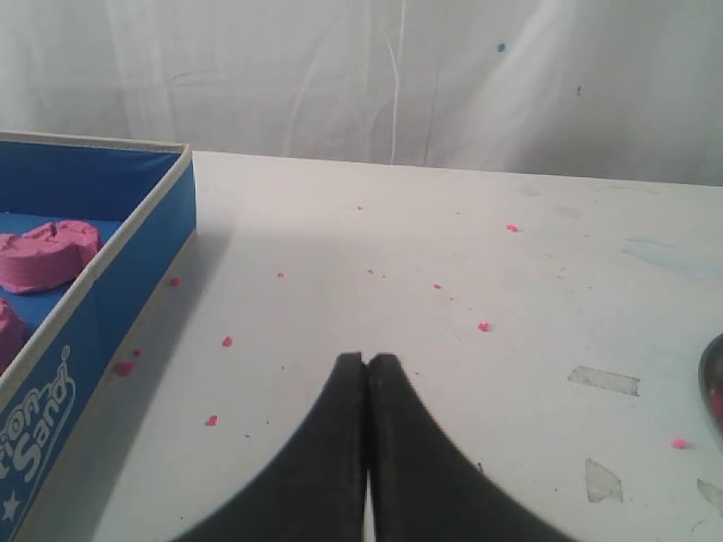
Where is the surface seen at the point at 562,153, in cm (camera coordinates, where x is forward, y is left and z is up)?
(75.6, -27.3, 12.5)

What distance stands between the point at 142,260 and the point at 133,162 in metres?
0.133

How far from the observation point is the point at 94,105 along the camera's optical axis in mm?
765

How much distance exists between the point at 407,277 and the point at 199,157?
1.133ft

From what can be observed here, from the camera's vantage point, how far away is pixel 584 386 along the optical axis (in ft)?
1.279

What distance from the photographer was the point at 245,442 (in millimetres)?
324

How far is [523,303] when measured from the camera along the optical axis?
1.548 ft

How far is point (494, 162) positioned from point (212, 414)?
551mm

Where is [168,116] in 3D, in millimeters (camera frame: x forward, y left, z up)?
(767, 262, 176)

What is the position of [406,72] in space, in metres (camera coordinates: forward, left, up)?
(0.708, -0.059, 0.219)

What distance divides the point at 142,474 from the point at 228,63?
0.554 meters

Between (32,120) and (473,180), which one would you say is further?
(32,120)

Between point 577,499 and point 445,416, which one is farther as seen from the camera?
point 445,416

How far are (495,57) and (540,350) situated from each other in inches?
16.35

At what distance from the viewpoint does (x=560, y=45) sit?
68.2 centimetres

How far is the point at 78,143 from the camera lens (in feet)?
1.566

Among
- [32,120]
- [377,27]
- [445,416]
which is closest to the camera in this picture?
[445,416]

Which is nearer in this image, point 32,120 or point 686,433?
point 686,433

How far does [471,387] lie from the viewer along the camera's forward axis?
1.243 ft

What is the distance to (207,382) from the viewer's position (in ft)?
1.186

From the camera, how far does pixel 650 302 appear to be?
0.494 metres

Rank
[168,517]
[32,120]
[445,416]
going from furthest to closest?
1. [32,120]
2. [445,416]
3. [168,517]

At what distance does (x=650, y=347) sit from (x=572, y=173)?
386mm
